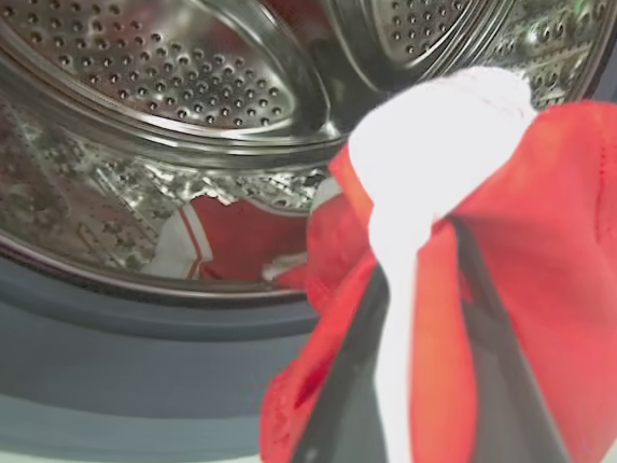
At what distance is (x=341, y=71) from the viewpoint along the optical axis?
55.5 centimetres

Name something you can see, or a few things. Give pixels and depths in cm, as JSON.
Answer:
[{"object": "drum", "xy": [112, 48], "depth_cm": 53.8}]

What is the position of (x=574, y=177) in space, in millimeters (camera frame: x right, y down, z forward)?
(53, -11, 98)

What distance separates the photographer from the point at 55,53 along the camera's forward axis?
1.762 feet

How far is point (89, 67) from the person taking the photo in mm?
548

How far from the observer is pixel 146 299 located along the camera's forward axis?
0.996 ft

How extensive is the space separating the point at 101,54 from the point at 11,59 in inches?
2.83

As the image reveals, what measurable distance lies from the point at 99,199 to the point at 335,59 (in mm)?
250

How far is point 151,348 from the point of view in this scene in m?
0.272

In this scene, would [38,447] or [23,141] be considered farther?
[23,141]

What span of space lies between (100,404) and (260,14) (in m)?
0.385

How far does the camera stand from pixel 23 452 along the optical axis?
0.789 ft

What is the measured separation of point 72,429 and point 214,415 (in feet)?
0.170

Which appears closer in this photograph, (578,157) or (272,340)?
(578,157)

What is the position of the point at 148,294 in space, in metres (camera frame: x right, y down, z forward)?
(-0.081, 0.033, 0.306)

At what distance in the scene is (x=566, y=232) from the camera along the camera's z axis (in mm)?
95

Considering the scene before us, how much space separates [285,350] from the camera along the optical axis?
11.19 inches

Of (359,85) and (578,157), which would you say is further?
(359,85)
